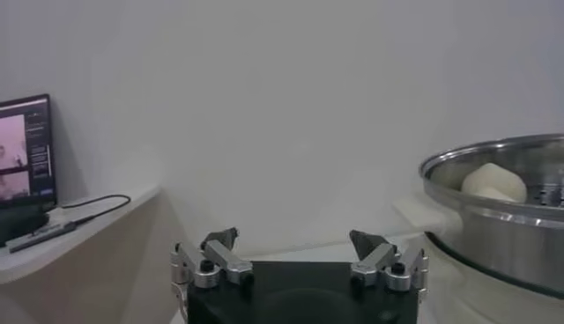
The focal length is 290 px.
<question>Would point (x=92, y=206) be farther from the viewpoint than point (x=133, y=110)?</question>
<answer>no</answer>
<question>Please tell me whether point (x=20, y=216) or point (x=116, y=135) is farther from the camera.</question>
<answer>point (x=116, y=135)</answer>
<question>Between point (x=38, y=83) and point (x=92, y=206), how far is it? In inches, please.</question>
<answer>about 14.3 inches</answer>
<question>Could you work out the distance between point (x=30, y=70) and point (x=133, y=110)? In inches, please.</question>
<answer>about 10.9 inches</answer>
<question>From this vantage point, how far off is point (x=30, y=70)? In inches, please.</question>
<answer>about 27.0 inches</answer>
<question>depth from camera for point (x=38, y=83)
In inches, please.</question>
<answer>about 27.1 inches</answer>
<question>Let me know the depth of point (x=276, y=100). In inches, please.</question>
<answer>about 24.8 inches</answer>
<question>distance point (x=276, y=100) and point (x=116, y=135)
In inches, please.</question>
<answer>about 15.3 inches</answer>
